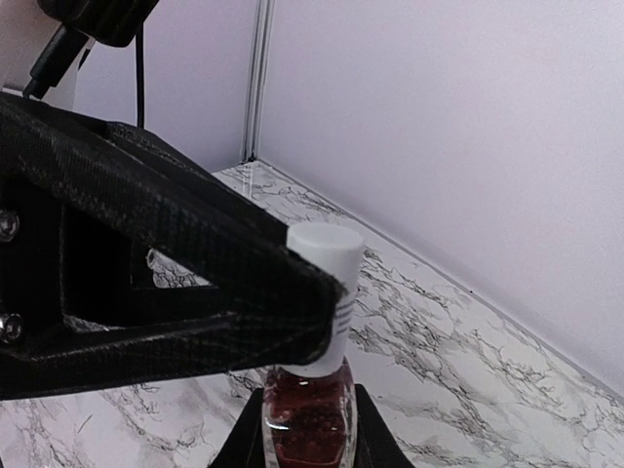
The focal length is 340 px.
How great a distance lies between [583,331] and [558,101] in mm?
389

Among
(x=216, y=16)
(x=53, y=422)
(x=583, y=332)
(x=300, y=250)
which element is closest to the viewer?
(x=300, y=250)

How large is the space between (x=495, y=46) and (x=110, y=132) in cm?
55.6

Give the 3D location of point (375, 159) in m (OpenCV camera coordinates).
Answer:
(0.145, -0.143, 0.652)

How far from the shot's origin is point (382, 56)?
565 mm

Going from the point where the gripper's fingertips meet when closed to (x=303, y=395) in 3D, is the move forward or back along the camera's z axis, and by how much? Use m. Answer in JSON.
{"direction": "back", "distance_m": 0.028}

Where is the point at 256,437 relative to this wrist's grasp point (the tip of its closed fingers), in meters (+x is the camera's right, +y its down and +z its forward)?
(-0.012, -0.005, -0.028)

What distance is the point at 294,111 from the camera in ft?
2.514

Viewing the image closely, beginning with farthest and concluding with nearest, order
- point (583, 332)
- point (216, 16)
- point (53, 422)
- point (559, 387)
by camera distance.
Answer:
point (216, 16) > point (583, 332) > point (559, 387) > point (53, 422)

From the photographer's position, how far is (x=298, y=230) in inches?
2.68

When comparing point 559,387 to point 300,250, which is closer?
point 300,250

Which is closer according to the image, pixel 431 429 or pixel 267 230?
pixel 267 230

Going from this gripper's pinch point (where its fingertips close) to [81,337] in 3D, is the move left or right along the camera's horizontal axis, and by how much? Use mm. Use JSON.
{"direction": "left", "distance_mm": 47}

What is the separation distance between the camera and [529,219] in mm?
467

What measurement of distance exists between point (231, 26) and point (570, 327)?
94.7cm

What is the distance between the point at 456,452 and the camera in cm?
30.8

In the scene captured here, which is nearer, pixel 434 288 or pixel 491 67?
pixel 491 67

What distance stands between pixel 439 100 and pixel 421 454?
0.534m

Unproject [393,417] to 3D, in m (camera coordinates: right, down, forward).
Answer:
(0.107, 0.221, 0.347)

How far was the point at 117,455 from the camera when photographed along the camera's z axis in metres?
0.256

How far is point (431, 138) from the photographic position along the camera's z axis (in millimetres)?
556

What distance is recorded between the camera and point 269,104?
81.7 centimetres

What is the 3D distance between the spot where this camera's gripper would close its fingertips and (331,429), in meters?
0.028

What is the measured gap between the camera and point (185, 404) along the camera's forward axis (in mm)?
325

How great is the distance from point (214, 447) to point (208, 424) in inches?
1.07

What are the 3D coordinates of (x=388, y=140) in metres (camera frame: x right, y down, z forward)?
(0.164, -0.174, 0.619)

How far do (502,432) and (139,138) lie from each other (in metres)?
0.484
